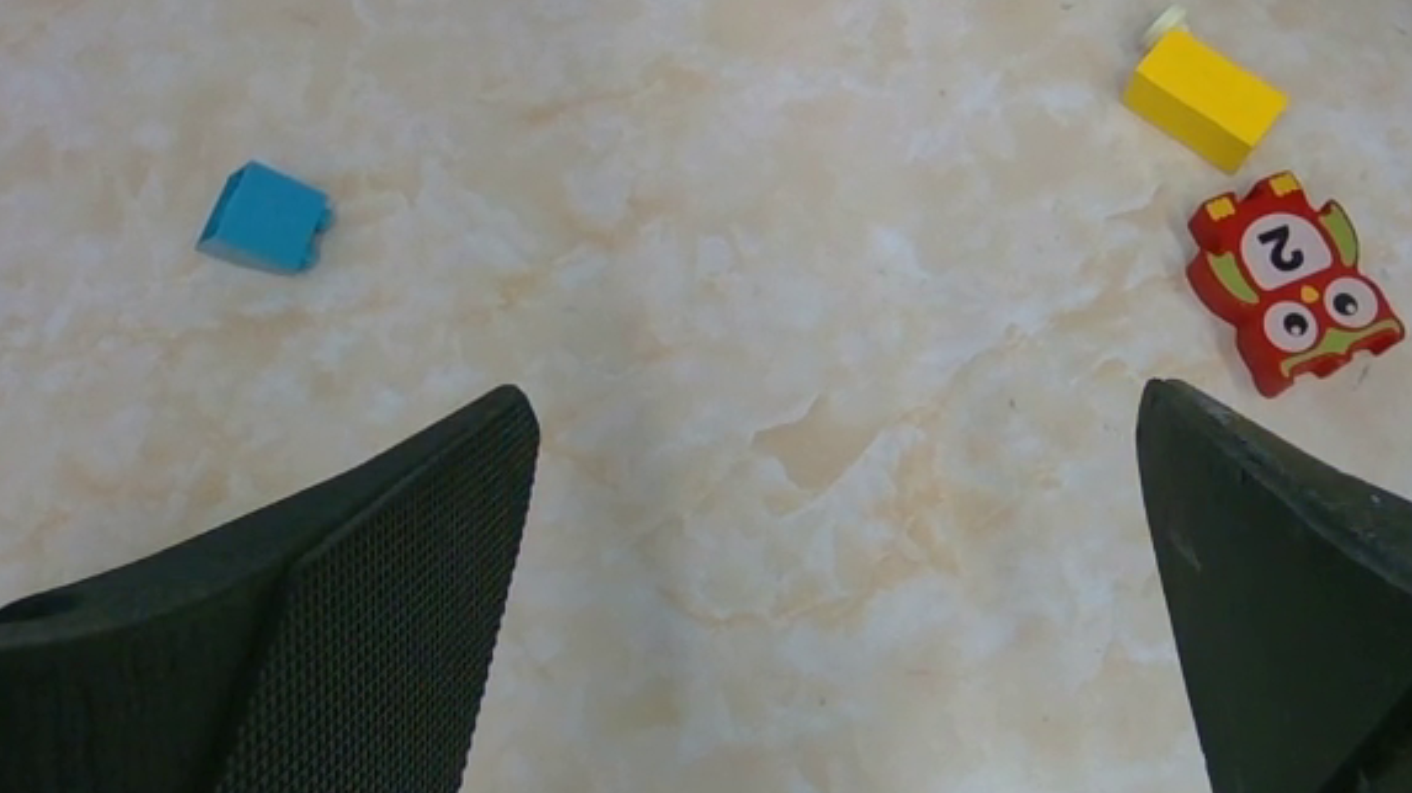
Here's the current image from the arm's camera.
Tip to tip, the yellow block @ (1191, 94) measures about 5.0 cm.
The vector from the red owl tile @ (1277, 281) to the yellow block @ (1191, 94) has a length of 7.4 cm.
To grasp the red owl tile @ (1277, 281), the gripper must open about 5.3 cm.
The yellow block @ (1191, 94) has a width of 3.3 cm.
